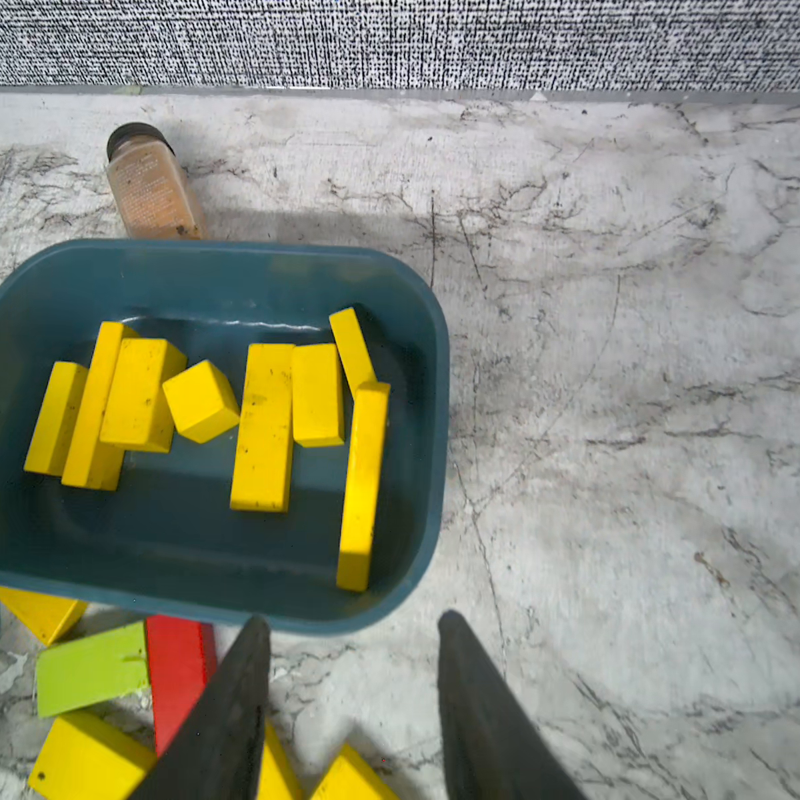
> How much more forward travel do the fingers need to be level with the blue bin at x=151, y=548? I need it in cm. Roughly is fine.
13 cm.
> Work out how far left or right the red block at x=181, y=643 is from the claw. I need it in cm. Roughly is fine.
Left: 9 cm.
> what's the forward distance to the lime-green block at x=97, y=668 from the fingertips along the gripper's pointing direction
I need it in cm. Roughly is fine.
8 cm.
> Where does the lime-green block at x=97, y=668 lie vertically with respect to the gripper's line of approach, according to the wrist camera? I need it in cm. Roughly is fine.
Down: 14 cm.
